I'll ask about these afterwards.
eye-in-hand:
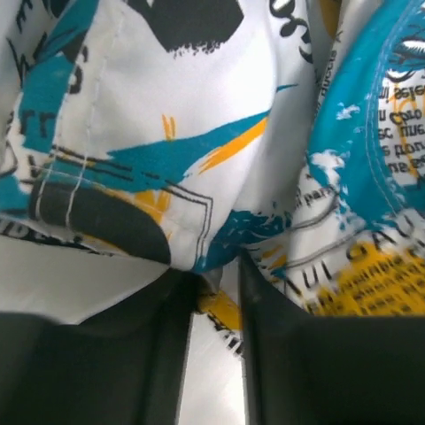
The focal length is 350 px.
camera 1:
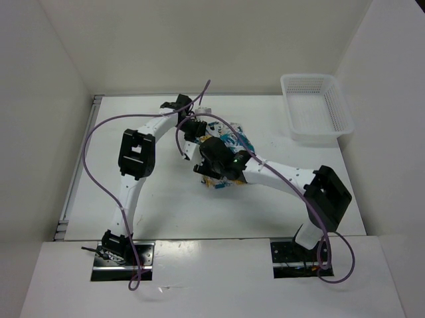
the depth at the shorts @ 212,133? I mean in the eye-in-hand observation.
Maybe 0.099 m.
